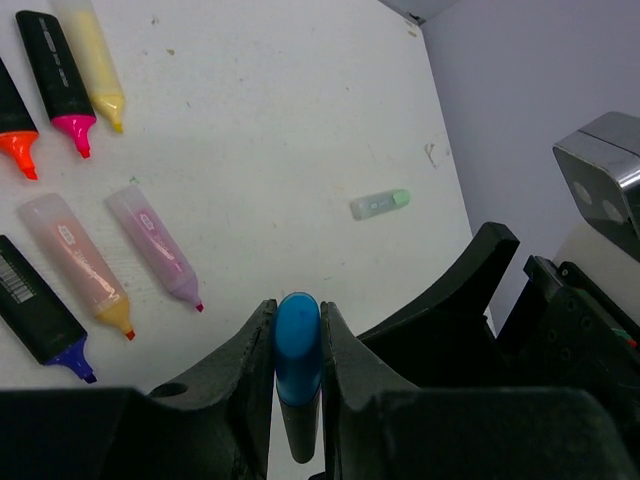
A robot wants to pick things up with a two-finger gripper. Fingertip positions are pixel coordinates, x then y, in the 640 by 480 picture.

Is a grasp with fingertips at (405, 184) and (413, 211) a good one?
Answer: No

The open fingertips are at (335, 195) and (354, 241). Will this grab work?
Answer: No

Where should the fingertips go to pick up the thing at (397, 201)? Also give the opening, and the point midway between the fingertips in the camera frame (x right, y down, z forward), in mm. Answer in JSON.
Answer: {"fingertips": [[378, 181], [392, 222]], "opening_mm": 57, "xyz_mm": [78, -53, 514]}

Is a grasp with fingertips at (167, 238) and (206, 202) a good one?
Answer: No

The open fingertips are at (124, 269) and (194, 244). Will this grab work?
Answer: Yes

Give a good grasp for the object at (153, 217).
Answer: [[133, 271], [183, 239]]

